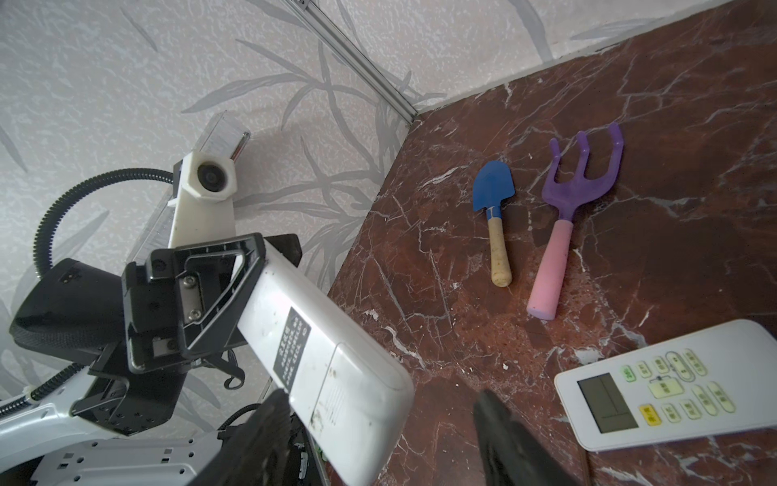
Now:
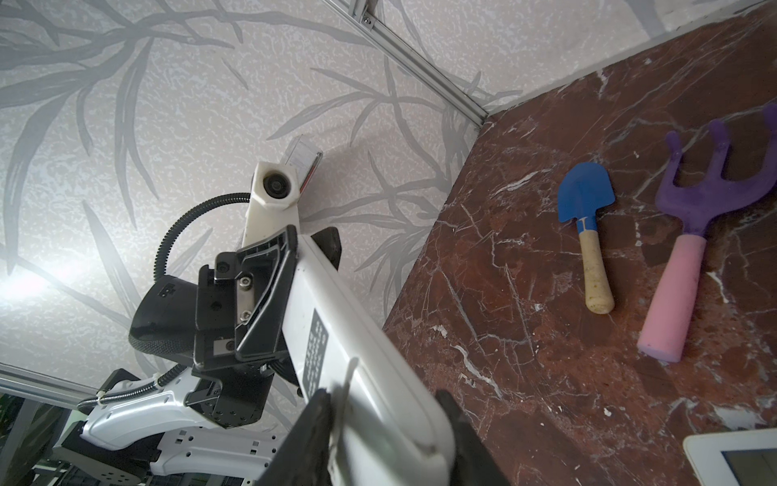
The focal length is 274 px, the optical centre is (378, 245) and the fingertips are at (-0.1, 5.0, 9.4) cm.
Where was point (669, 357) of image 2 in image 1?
[548, 316]
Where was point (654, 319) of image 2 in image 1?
[538, 288]
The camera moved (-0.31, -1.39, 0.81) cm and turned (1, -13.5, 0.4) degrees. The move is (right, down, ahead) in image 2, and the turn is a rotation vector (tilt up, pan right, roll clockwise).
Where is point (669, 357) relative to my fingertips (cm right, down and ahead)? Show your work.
Match in image 1: (548, 316)
Lens distortion: small, but non-square pixels can throw off triangulation
Estimated depth ~ 21.6 cm
Right of the camera ~ 23.1 cm
Down from the camera ~ 8.2 cm
From the fingertips = (right, down, depth) - fingertips = (23.1, 8.2, 21.6) - (-0.1, 5.0, 9.4) = (23.2, 3.2, 12.2) cm
Is that point where the fingertips would close? no
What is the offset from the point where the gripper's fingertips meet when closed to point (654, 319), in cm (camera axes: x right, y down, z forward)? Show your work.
Match in image 1: (538, 288)
Lens distortion: small
With the camera's turn undone = (538, 288) rotated by (-1, 13.5, -0.4) degrees = (642, 300)
Parallax in y = 300 - 319 = -19 px
Pixels from centre = 300 - 245 = 55 px
Depth = (focal length * move down - pixels from centre * move ahead) / parallax = (274 * (-1.39) - 55 * 0.81) / (-19) = (-380.86 - 44.55) / (-19) = -425.41 / (-19) = 22.4 cm
Right of the camera ~ 22.6 cm
Down from the camera ~ 5.7 cm
From the fingertips = (right, down, depth) - fingertips = (22.6, 5.7, 22.4) - (-0.1, 5.0, 9.4) = (22.7, 0.7, 13.0) cm
Is that point where the fingertips would close? no
